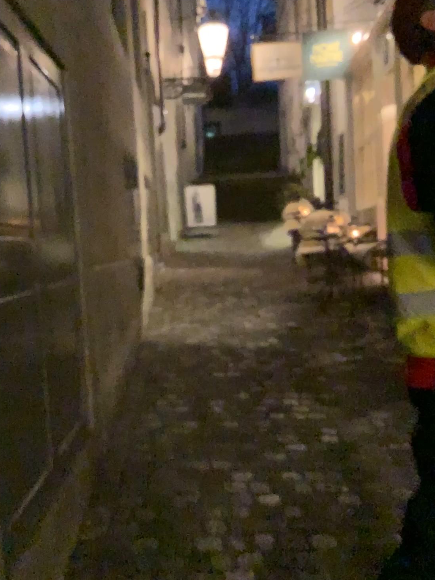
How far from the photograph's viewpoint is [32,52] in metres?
2.23

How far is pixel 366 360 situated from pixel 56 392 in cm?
269

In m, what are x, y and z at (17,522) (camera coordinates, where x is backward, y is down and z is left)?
(-1.88, 0.69, 0.59)

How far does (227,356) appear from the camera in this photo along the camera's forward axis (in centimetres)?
455

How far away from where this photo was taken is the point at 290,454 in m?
2.98

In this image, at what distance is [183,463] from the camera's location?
2.89 meters

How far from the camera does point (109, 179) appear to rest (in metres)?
3.79

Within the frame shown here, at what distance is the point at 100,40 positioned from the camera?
12.5 ft

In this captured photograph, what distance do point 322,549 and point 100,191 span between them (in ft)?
7.18

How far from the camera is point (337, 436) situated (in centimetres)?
317

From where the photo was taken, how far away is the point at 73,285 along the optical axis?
8.72ft

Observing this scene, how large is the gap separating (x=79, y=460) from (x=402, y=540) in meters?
1.63

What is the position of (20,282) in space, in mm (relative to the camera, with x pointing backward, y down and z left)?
(-1902, -21, 589)

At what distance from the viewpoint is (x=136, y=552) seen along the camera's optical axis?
218 cm

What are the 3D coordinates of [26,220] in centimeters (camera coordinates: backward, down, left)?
(-200, -22, 60)

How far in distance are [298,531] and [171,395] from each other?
1.59m
